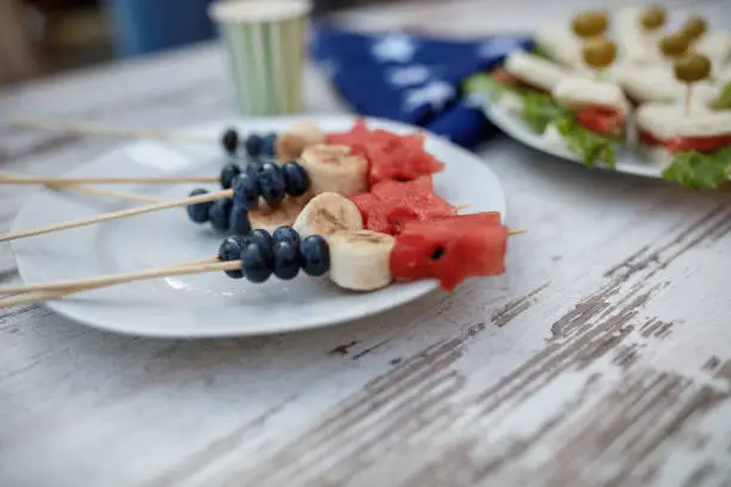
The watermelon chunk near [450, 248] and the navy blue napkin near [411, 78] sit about 302 mm from each other.
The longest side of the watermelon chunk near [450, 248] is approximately 55 mm.
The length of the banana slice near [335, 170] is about 38 mm.
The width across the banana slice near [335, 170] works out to 27 mm.
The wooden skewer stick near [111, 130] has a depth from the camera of 674 mm.
